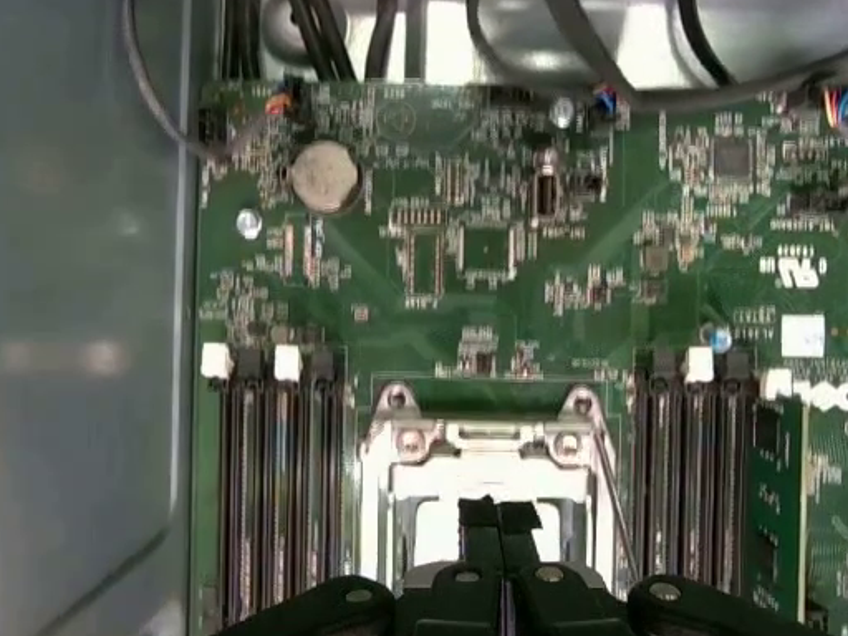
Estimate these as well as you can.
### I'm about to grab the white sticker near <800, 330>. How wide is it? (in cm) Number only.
1.3

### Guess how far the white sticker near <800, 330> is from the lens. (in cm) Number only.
19.7

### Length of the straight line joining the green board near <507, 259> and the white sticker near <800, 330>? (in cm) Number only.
9.1

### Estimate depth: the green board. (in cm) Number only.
19.9

